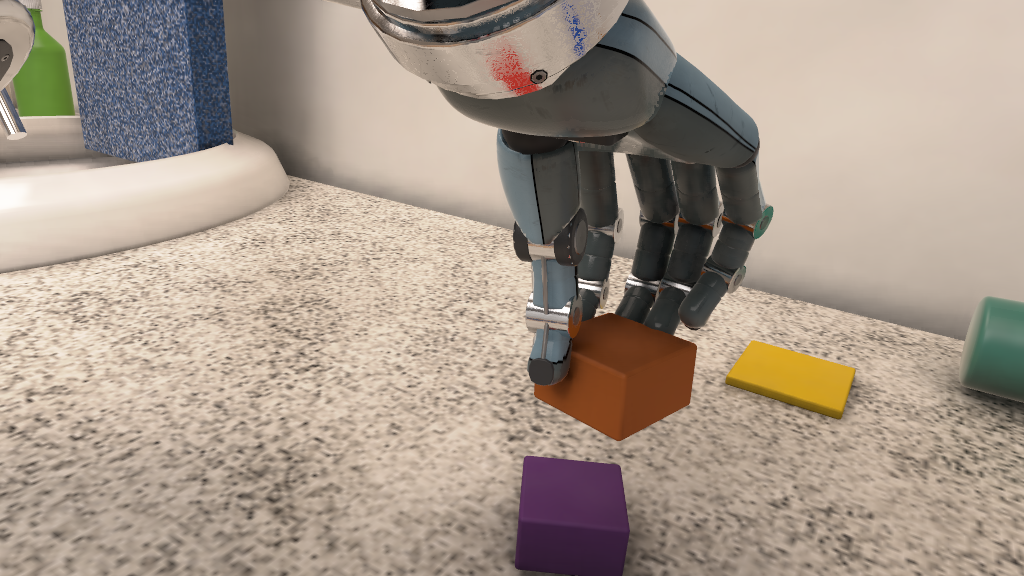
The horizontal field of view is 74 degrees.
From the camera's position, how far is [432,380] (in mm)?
473

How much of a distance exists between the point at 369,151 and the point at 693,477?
2.361ft

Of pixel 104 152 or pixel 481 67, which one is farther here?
pixel 104 152

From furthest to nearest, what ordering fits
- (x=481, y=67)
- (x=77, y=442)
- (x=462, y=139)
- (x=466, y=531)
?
(x=462, y=139), (x=77, y=442), (x=466, y=531), (x=481, y=67)

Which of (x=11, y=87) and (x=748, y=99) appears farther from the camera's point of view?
(x=11, y=87)

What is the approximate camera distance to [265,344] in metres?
0.51

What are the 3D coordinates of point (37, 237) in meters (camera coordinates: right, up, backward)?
(-0.428, 0.046, -0.610)

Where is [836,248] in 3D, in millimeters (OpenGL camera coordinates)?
(324, 39, -675)

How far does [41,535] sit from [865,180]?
68.2cm

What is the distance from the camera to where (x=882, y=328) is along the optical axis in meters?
0.62

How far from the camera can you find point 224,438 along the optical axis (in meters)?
0.39

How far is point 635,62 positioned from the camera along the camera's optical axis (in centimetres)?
15.7

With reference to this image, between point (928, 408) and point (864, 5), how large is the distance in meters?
0.36

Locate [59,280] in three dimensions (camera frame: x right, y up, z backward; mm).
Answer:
(-394, 7, -588)

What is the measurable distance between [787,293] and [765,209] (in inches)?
18.83

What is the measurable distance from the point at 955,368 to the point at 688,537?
0.35 metres

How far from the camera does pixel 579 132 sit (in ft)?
0.57

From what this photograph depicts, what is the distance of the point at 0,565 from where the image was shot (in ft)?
0.97

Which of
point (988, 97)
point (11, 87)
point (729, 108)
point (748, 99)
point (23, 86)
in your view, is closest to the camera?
point (729, 108)

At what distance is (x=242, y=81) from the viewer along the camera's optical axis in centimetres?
106.5

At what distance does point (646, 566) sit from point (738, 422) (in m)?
0.16

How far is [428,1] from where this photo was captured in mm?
142

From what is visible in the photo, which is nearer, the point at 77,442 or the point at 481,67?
the point at 481,67
